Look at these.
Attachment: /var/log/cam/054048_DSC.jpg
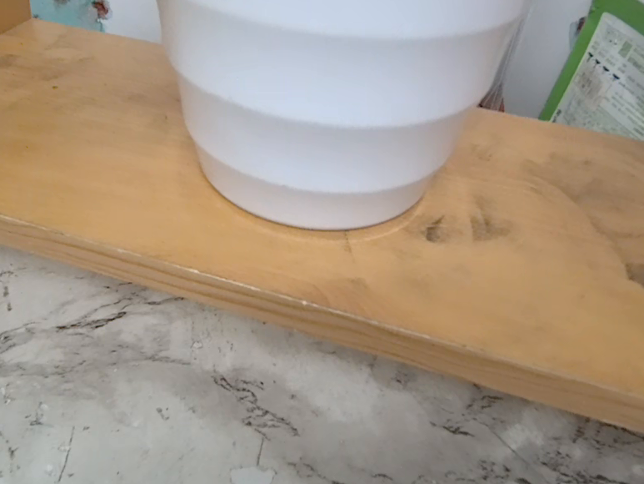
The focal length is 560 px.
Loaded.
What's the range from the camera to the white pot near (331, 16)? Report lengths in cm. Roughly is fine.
13

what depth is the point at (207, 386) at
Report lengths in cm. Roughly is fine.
23

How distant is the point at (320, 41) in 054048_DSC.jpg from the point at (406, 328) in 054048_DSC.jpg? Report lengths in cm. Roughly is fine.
8

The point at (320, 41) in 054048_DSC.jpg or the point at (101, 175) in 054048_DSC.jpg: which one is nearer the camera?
point at (320, 41) in 054048_DSC.jpg

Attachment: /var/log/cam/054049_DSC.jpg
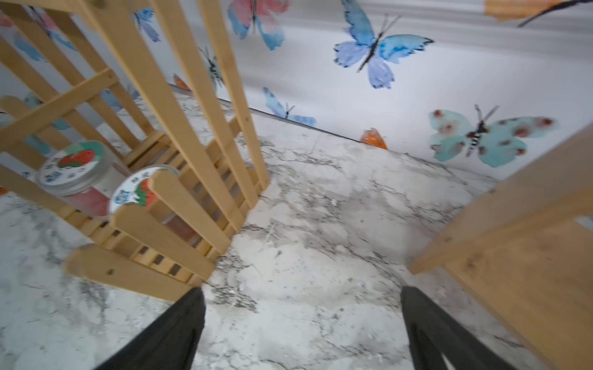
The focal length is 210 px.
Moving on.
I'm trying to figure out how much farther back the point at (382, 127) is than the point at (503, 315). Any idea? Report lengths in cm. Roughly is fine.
21

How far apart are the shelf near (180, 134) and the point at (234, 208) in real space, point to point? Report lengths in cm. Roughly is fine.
14

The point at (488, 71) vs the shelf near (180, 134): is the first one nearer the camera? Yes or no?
no

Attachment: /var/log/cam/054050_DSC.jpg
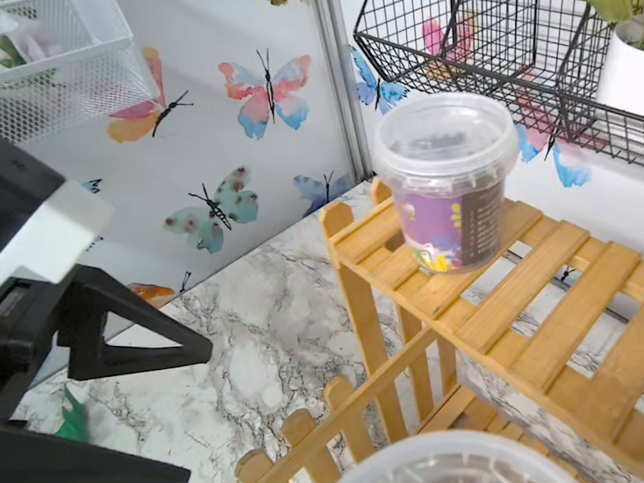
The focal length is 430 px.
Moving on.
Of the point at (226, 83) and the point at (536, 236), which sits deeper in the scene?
point at (226, 83)

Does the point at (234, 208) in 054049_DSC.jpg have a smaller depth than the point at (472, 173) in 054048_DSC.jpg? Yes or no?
no

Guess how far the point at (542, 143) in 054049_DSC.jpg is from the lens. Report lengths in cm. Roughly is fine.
30

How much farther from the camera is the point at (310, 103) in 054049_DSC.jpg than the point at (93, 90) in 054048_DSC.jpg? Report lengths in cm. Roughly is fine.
19

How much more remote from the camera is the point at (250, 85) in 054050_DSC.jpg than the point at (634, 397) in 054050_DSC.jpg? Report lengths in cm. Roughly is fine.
58

